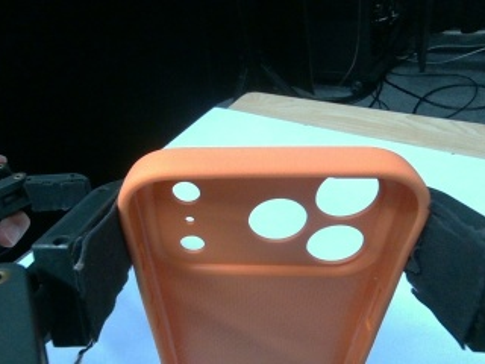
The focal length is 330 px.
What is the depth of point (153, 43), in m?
1.170
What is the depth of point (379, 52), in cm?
159.7
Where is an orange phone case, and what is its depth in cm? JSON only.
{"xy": [253, 299], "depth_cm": 9.8}
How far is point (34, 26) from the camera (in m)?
0.838
